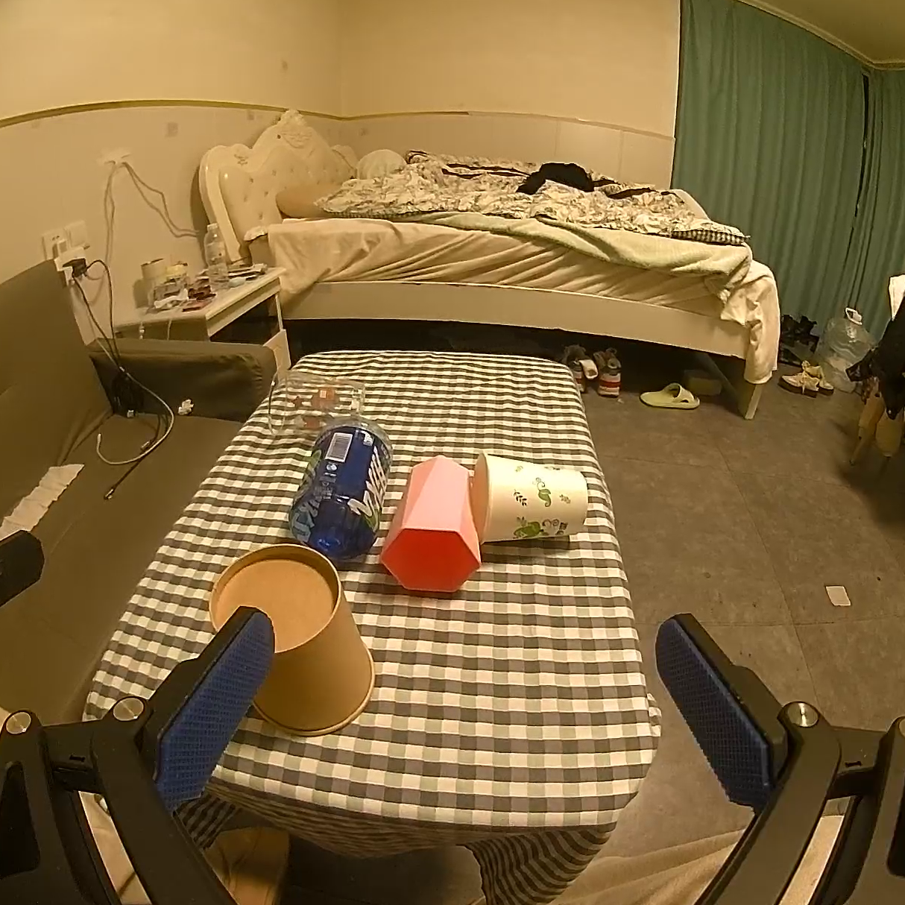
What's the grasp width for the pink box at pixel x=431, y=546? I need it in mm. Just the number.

59

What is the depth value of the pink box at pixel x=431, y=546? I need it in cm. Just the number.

30.4

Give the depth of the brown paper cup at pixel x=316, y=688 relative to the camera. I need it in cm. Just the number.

21.8

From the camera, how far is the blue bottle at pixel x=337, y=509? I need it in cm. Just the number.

31.3

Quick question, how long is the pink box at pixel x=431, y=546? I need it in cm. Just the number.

10.3

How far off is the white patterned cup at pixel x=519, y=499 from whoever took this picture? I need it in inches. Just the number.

13.1

